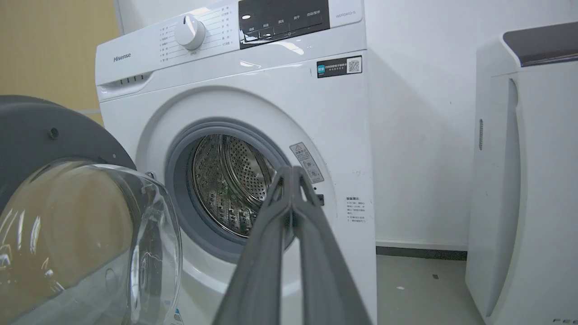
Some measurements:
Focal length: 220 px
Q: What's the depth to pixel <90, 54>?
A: 0.900 m.
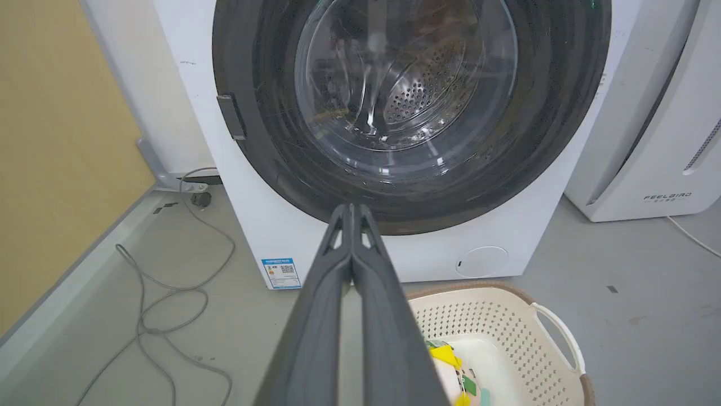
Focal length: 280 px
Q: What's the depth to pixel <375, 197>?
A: 0.460 m.
